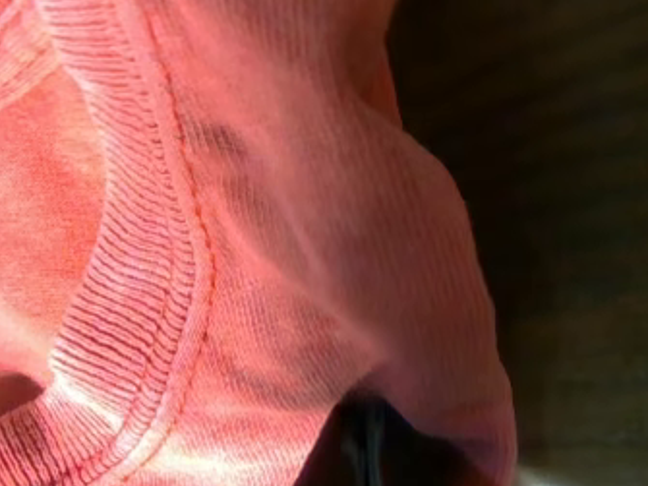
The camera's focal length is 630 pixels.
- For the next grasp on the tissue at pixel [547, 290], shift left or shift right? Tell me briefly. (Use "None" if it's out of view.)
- None
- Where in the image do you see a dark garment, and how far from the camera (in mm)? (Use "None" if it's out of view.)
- None
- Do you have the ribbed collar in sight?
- yes
